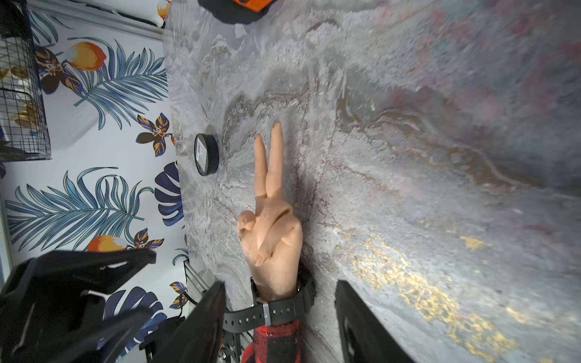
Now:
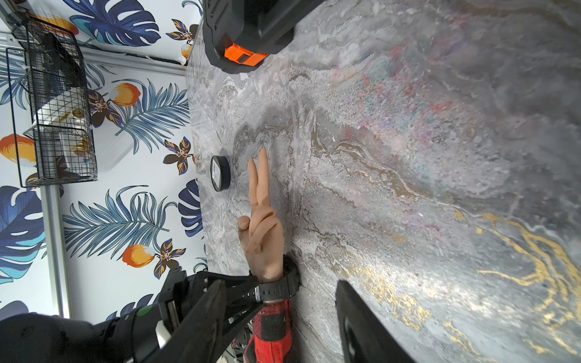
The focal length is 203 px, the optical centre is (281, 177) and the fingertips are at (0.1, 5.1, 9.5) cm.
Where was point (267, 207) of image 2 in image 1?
[281, 201]
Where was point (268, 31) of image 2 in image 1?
out of view
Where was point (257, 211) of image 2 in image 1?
[268, 207]
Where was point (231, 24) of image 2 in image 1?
out of view
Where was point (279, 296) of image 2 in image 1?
[293, 316]
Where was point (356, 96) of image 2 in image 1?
[417, 44]
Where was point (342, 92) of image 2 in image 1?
[393, 40]
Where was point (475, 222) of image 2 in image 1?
out of view
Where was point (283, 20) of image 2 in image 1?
out of view
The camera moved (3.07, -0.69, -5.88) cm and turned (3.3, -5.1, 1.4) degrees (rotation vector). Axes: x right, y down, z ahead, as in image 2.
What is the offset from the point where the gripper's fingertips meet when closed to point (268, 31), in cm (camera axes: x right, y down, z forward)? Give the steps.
In image 1: out of view, so can't triangulate
Depth ~ 20.8 cm
Right of the camera ~ -1.4 cm
Down from the camera ~ -14.0 cm
From the fingertips = (right, down, depth) - fingertips = (-1.4, -14.0, 20.8) - (0.1, 5.1, 9.5) = (-1.5, -19.1, 11.3) cm
Would closing now pinch that exact spot? no
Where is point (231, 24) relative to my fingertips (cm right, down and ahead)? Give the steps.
In image 1: out of view, so can't triangulate
Depth ~ 21.3 cm
Right of the camera ~ -5.2 cm
Down from the camera ~ -14.9 cm
From the fingertips = (right, down, depth) - fingertips = (-5.2, -14.9, 21.3) - (0.1, 5.1, 9.5) = (-5.3, -20.0, 11.8) cm
Would closing now pinch that exact spot? no
